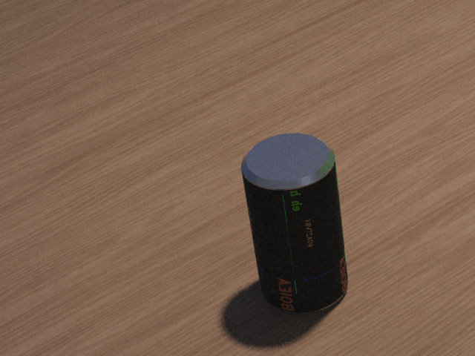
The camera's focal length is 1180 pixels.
What's the distance to the can at x=295, y=222 from the camera position?
approximately 817 millimeters
What's the depth of the surface at x=277, y=335 in this frame?
approximately 857 millimeters
how far between the surface at x=277, y=335 and the can at x=295, y=222
approximately 94 millimeters
Is the surface at x=413, y=104 more remote from the camera than the surface at x=266, y=277? Write 1 for yes and 0 for no.
1
I'd like the distance from the camera to the surface at x=257, y=281.
approximately 908 millimeters
